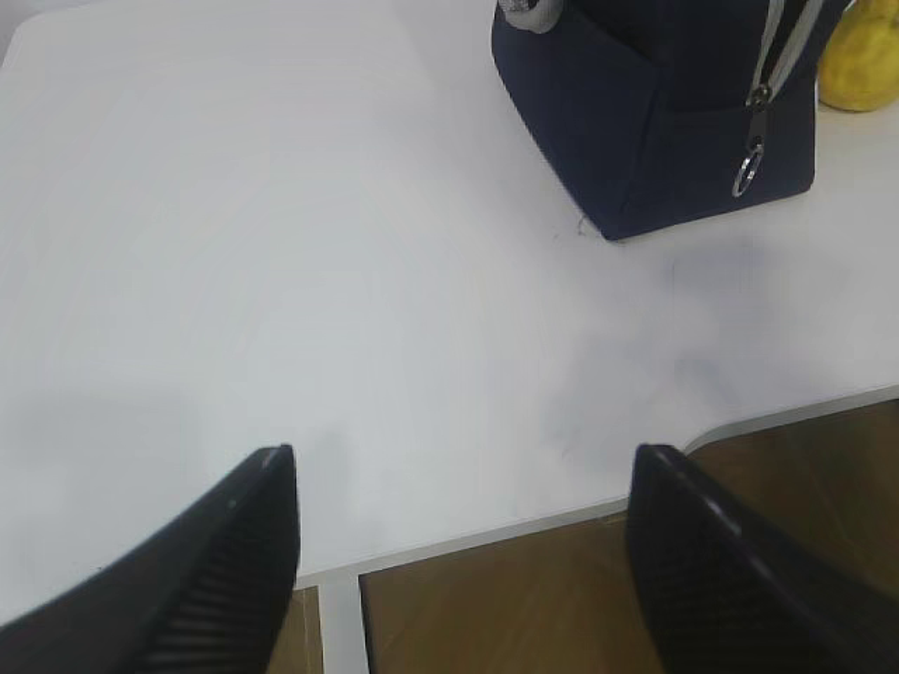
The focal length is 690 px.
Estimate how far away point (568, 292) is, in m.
0.416
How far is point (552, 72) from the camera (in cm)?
42.4
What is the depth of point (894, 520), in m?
1.050
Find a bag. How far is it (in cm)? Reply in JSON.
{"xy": [662, 127], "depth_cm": 35.3}
